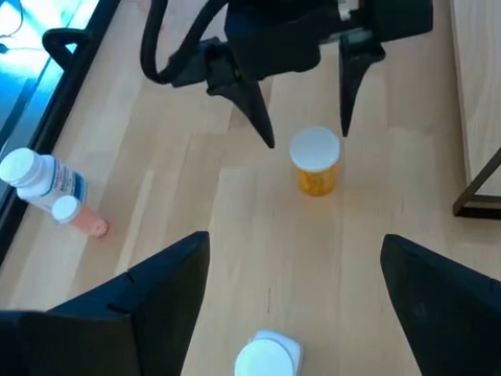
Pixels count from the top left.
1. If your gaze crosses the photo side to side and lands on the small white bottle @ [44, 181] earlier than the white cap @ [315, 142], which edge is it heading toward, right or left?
right
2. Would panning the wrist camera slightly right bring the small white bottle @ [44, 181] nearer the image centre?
no
